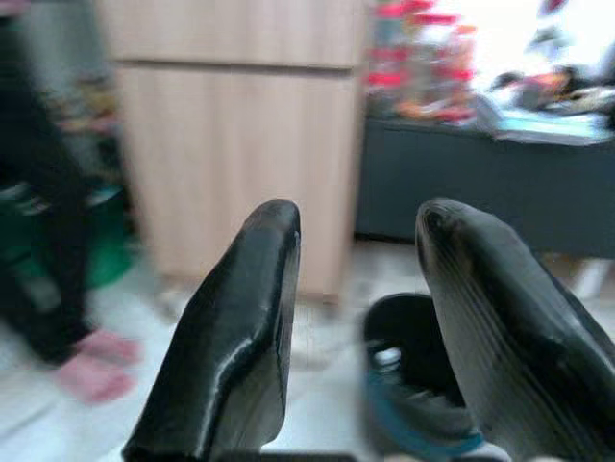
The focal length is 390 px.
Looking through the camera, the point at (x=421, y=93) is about 102.8 cm away.
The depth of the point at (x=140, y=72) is 86.0 cm.
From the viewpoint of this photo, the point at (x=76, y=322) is 89.9 cm away.
